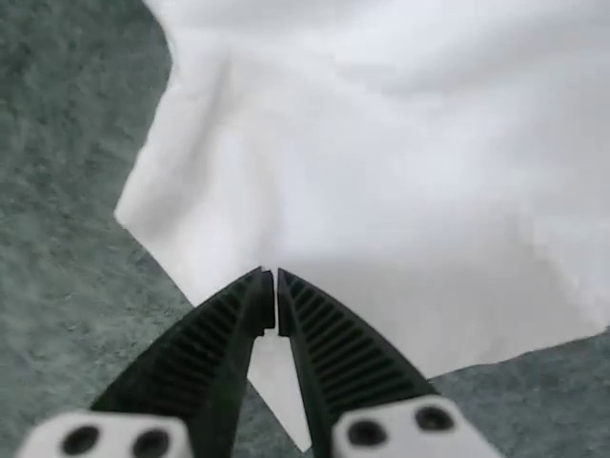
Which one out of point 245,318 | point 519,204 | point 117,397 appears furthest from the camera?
point 519,204

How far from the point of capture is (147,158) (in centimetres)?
12.1

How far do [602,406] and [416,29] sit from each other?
0.510 feet

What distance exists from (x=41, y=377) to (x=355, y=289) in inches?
4.31

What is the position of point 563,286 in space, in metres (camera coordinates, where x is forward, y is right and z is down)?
(0.143, 0.087, 0.021)

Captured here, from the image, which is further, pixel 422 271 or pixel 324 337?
pixel 422 271

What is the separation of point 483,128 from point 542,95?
0.69 inches

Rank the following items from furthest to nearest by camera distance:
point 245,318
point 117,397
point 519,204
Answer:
point 519,204 → point 245,318 → point 117,397

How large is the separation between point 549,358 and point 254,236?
4.46 inches

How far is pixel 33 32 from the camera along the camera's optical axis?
0.354 feet

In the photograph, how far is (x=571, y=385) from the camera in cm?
15.9

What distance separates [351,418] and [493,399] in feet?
0.357

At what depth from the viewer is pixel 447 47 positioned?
114 millimetres

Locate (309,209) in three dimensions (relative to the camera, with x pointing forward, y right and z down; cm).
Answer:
(12.8, 0.3, -0.4)

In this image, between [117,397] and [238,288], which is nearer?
[117,397]

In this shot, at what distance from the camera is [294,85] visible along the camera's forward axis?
0.379ft

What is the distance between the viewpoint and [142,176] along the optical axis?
123 millimetres

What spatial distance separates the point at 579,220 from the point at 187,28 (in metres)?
0.127

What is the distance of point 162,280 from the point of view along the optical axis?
0.135 m

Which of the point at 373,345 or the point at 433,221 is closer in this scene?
the point at 373,345

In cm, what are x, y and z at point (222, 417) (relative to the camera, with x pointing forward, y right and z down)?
(9.0, -1.6, 4.0)

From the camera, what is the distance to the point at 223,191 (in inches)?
4.94

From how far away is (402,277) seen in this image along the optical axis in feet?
0.454
